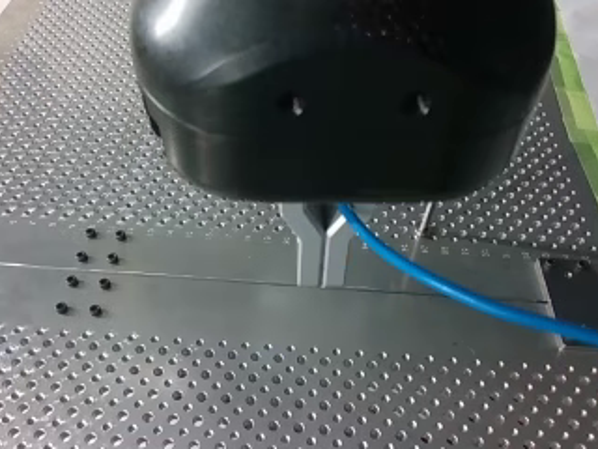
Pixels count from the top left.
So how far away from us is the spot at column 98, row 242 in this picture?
about 22.1 in

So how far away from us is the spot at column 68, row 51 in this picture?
about 31.1 in

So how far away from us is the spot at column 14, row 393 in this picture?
about 17.8 in

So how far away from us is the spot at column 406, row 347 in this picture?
about 19.6 in

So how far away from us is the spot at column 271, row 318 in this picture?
about 20.1 in

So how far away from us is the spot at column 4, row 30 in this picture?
about 32.1 in

